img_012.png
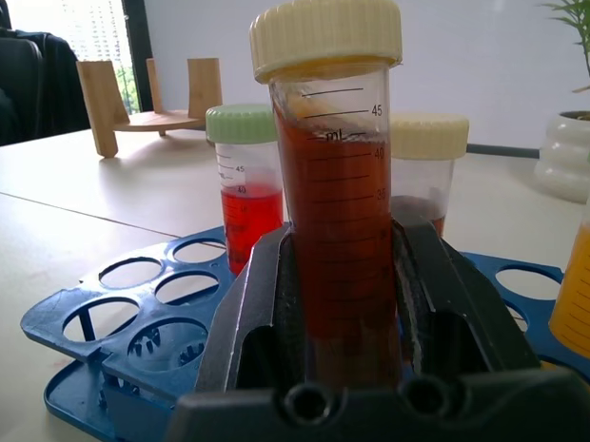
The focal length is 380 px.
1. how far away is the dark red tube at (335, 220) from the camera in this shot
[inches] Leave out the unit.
3.3
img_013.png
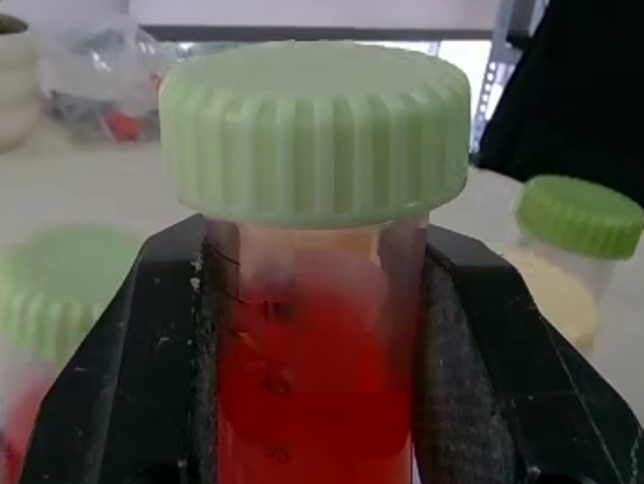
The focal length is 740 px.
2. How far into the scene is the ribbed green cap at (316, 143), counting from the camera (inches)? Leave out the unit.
2.8
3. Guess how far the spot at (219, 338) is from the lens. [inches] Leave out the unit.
3.4
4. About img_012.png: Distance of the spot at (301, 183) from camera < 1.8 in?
nope
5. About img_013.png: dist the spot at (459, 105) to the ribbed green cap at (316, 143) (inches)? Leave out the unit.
0.7
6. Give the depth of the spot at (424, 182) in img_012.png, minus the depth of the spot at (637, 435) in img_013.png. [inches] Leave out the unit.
2.7
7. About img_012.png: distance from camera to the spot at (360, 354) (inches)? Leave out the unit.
3.7
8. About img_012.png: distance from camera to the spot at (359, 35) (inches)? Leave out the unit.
2.8
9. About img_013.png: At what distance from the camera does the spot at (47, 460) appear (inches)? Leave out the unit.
2.4
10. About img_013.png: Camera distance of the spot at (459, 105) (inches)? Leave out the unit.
3.1
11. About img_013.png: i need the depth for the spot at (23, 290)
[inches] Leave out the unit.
5.2
